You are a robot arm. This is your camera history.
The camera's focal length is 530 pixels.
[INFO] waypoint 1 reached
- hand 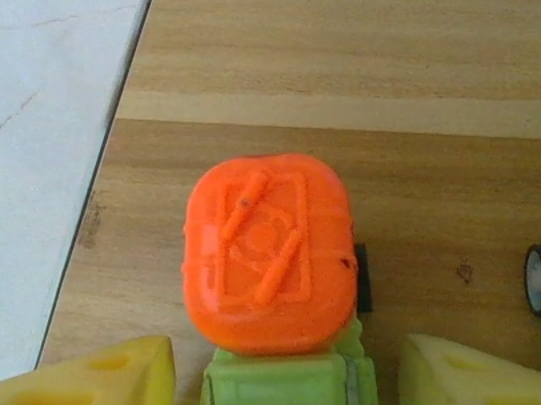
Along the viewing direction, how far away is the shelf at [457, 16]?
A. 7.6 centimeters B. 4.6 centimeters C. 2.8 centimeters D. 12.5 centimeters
D.
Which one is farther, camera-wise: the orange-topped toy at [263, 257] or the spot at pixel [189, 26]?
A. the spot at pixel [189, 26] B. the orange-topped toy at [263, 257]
A.
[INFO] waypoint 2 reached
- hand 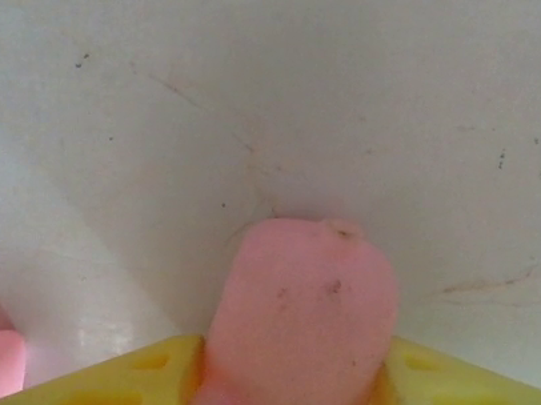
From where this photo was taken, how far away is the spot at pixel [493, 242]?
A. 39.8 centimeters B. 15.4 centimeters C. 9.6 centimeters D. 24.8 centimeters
C.
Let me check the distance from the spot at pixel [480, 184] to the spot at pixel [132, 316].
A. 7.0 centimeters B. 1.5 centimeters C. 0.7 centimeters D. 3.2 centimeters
A.
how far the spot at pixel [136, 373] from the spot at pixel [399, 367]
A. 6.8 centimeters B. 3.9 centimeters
B.
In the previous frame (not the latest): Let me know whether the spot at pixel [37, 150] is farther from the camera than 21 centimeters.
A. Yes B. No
A.
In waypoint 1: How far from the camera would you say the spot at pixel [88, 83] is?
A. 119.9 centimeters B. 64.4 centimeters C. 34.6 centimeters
C.
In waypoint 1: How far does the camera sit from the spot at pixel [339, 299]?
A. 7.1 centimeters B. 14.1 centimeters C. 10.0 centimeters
A.
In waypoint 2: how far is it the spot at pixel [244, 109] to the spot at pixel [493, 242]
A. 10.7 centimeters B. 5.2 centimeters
B.
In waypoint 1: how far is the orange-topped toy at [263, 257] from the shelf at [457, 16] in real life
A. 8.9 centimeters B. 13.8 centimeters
A.
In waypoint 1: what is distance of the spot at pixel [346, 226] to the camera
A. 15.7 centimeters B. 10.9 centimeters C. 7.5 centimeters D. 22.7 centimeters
C.
